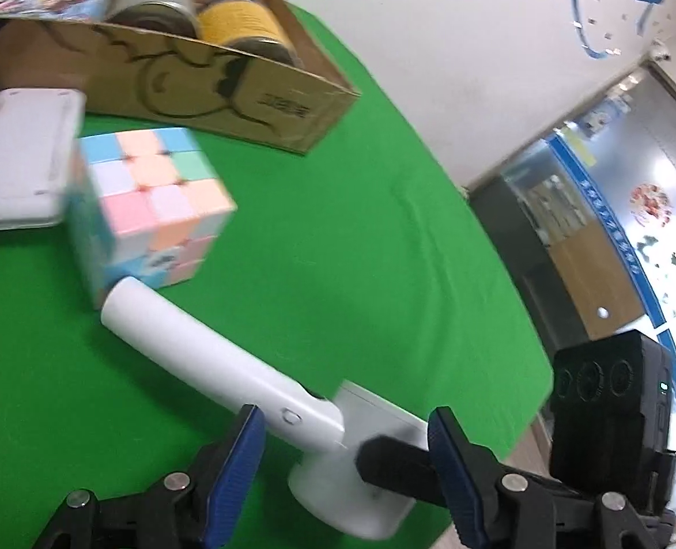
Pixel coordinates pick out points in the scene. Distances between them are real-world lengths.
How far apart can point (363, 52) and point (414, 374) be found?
51.18 inches

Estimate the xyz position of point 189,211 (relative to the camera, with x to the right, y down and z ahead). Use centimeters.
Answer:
(-5.8, -2.6, 12.8)

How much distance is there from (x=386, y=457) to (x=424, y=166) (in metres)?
0.571

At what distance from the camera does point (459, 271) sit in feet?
1.444

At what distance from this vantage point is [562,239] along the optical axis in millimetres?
2077

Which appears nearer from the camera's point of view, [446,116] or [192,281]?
[192,281]

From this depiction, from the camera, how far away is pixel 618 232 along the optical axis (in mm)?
1771

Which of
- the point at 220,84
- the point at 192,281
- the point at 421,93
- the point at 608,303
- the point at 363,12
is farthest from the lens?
the point at 608,303

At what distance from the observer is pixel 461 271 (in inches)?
17.45

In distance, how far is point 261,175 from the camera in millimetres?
275

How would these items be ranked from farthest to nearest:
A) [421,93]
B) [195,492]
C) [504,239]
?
1. [504,239]
2. [421,93]
3. [195,492]

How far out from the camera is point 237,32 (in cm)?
20.0

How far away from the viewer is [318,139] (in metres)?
0.315

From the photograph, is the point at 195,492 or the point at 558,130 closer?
the point at 195,492

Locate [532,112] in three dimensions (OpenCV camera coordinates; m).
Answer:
(1.216, -1.072, 1.825)

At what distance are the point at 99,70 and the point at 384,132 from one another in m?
0.485

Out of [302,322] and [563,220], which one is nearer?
[302,322]

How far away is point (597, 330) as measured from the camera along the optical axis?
188.6 cm

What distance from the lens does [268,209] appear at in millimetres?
257

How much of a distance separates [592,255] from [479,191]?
38.97 inches

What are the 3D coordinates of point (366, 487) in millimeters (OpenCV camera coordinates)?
(11, 83, 120)

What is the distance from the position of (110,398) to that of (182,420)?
1.40 inches

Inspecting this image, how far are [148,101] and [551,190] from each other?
8.443ft
